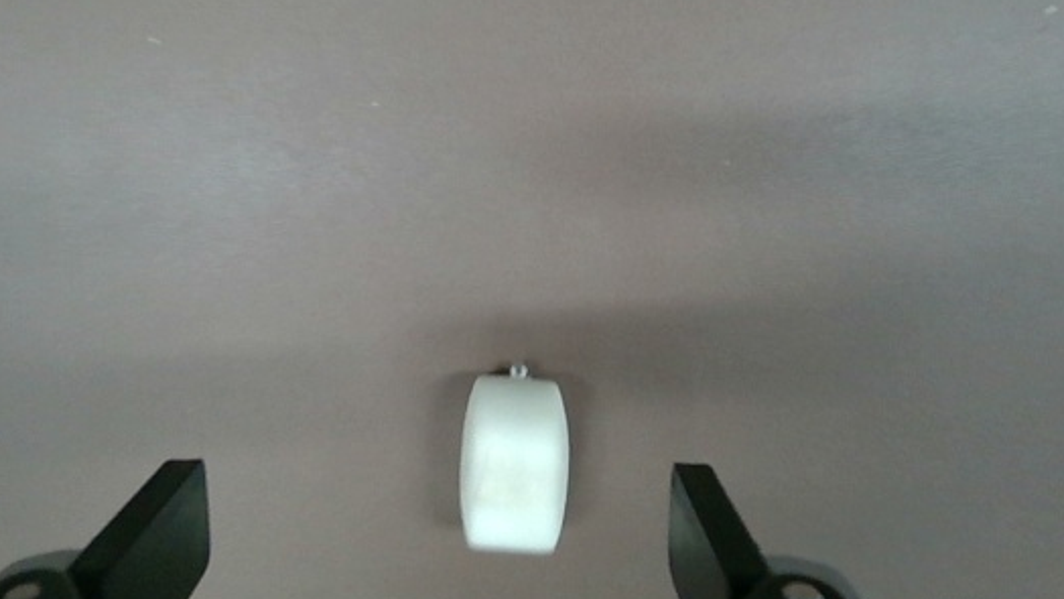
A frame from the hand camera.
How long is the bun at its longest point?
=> My estimate is 6.9 cm.
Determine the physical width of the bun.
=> Close to 3.9 cm.
